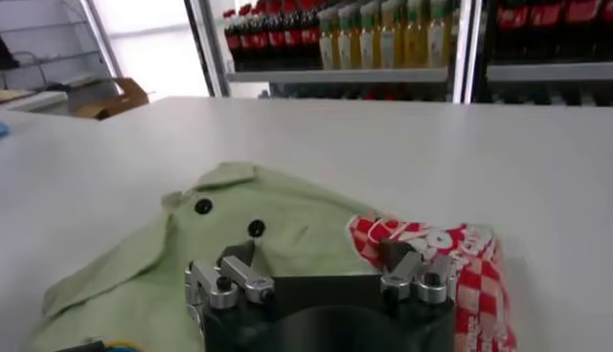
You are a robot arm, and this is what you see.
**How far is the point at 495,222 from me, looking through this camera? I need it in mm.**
Maybe 257 mm.

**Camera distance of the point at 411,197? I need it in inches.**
It's roughly 11.9 in from the lens.

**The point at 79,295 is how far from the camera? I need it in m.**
Roughly 0.237 m from the viewpoint.

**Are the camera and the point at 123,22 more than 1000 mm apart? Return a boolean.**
True

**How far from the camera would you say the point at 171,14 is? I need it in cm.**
Depth: 219.4 cm.

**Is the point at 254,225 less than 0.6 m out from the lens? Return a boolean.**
True

